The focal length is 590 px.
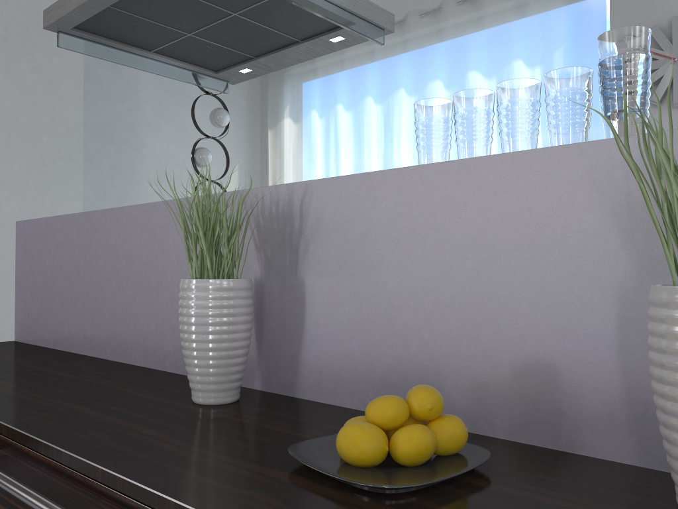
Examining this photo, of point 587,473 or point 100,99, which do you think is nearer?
point 587,473

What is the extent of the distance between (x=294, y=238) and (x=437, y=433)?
57 cm

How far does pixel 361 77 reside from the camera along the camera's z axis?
4941mm

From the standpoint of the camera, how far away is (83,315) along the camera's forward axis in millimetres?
1835

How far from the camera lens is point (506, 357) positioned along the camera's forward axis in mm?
913

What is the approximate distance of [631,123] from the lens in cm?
82

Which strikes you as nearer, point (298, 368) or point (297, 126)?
point (298, 368)

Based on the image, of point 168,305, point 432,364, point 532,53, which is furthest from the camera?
point 532,53

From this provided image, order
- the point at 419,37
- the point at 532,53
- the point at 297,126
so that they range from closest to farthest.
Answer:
the point at 532,53, the point at 419,37, the point at 297,126

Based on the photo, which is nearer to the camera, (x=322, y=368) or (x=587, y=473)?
(x=587, y=473)

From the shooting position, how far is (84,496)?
2.69 feet

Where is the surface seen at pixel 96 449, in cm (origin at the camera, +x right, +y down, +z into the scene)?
(-36, 29, 86)

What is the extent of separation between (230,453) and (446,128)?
65 cm

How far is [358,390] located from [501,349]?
12.1 inches

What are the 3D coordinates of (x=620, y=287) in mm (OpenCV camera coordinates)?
(387, 45, 806)

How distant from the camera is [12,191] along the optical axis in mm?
3316

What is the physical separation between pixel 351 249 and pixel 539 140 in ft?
10.3

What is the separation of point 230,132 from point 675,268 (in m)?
5.23

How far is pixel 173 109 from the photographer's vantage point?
5112 millimetres

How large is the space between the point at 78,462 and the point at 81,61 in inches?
134

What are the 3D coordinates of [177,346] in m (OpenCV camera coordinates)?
(-0.41, 0.23, 1.50)

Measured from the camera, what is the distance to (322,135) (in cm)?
515

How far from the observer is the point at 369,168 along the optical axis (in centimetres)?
488
